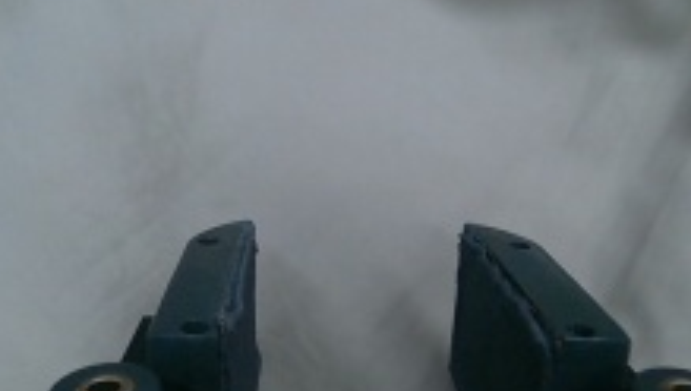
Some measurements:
camera depth of the point at <222, 332>	74 mm
the point at <190, 67> distance from the point at <348, 241>	57 mm
the point at <130, 4> depth	163 mm
lens-to-point at <39, 83> distance	152 mm
distant one of the point at <153, 83>, the point at <93, 297>	the point at <153, 83>
true distance the point at <39, 83> to the point at <153, 83>	26 mm
the point at <348, 241> depth	133 mm
